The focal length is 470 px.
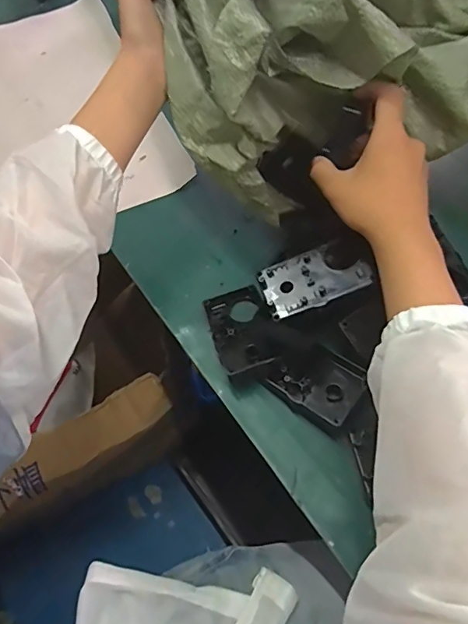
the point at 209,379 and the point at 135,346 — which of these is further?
the point at 135,346

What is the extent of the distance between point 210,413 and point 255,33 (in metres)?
0.828

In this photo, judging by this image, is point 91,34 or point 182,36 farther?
point 91,34

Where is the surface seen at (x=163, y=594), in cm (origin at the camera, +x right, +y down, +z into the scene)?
(-6.8, 26.7, 46.9)

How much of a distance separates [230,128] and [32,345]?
0.258 metres

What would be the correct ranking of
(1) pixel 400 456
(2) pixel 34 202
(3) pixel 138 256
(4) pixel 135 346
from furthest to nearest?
(4) pixel 135 346, (3) pixel 138 256, (2) pixel 34 202, (1) pixel 400 456

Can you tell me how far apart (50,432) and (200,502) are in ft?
1.366

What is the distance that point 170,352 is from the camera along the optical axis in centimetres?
84.2

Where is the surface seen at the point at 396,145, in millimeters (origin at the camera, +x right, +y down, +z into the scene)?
(137, -141, 383)

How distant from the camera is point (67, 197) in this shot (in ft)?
1.213

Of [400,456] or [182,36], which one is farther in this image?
[182,36]

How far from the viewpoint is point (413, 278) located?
0.371m

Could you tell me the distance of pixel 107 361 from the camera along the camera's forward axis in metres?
1.359

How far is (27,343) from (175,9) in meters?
0.344

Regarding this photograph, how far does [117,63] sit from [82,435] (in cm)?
64.3

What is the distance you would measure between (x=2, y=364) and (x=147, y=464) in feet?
2.619

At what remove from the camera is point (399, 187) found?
0.379m

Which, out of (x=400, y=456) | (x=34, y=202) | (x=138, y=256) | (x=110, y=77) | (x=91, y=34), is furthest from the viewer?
(x=91, y=34)

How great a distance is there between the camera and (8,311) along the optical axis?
34.1 cm

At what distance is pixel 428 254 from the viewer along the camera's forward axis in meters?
0.368

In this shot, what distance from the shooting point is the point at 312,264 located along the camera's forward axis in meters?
0.437

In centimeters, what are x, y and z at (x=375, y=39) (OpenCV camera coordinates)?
(11.2, -21.6, 35.2)

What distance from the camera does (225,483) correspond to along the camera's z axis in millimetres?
1250
